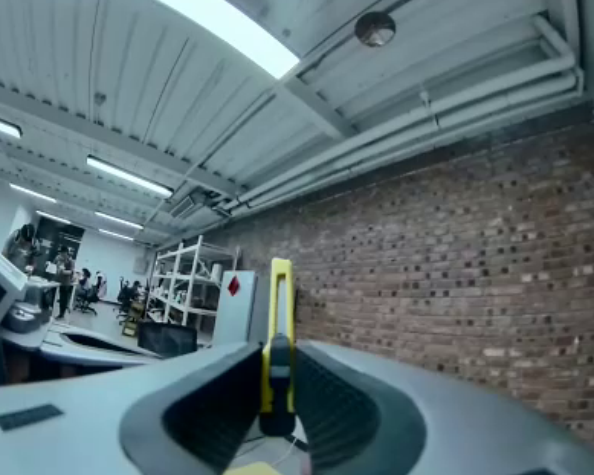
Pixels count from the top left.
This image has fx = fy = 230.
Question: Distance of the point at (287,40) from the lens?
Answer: 118 cm.

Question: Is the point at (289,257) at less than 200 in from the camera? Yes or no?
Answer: Yes.

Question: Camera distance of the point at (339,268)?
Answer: Around 193 cm.

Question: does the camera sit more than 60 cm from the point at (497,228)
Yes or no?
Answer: Yes.

